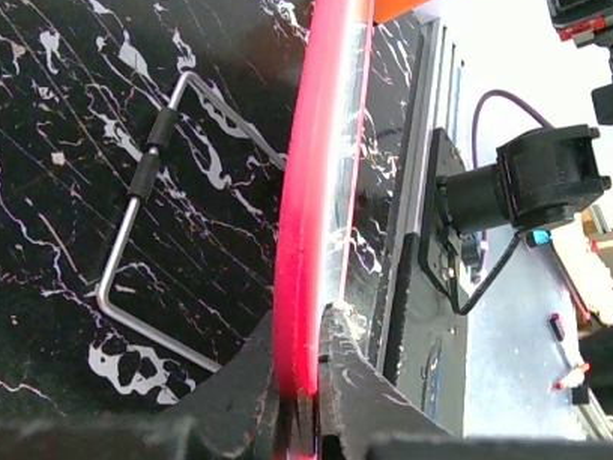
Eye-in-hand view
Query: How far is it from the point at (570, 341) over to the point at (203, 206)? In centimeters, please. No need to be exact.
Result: It comes to 81 cm.
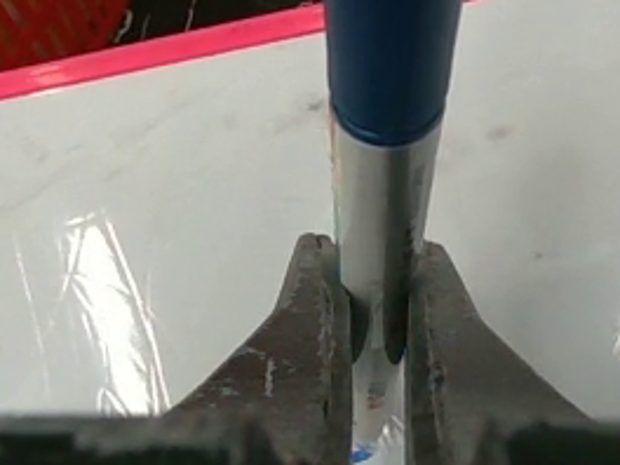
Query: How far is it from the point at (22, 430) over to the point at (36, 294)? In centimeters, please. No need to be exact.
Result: It comes to 18 cm.
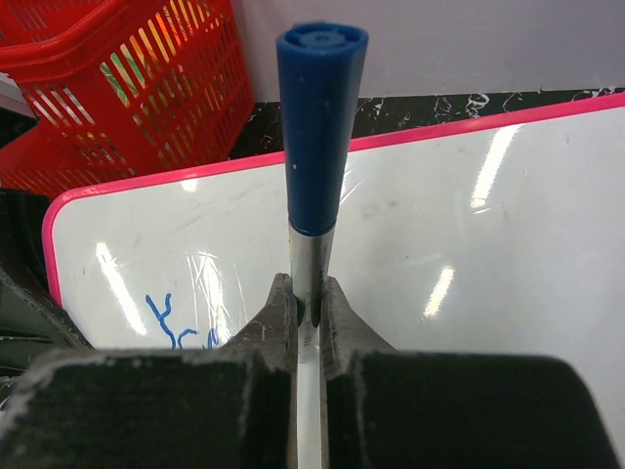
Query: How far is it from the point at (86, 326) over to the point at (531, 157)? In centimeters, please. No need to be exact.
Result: It comes to 25 cm.
